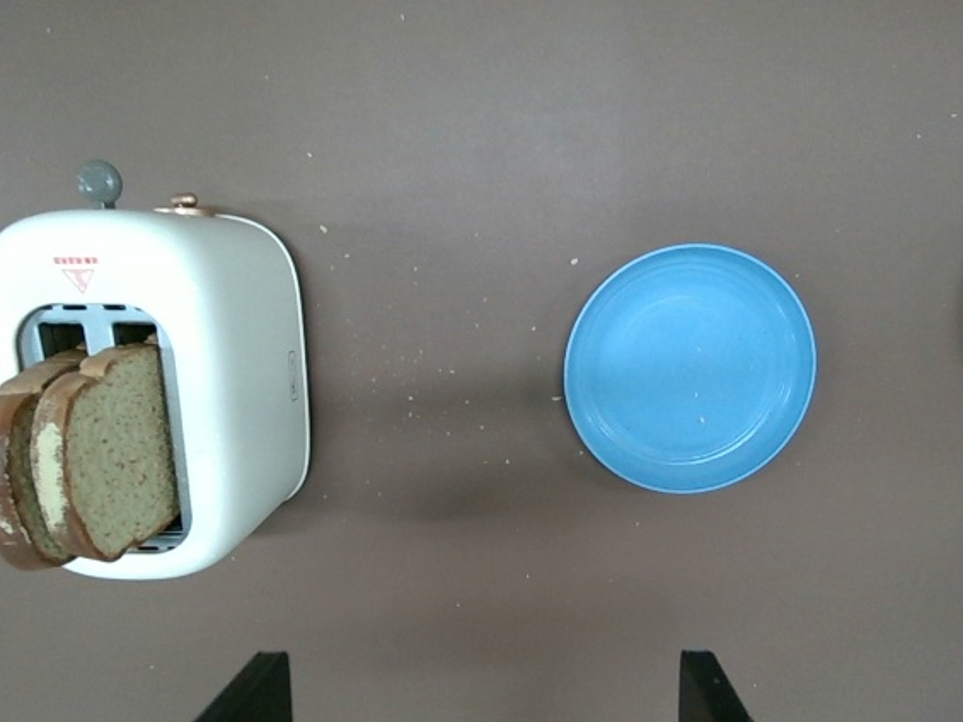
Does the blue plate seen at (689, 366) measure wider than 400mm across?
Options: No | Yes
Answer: No
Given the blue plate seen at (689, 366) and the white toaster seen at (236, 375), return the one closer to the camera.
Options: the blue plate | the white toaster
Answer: the white toaster
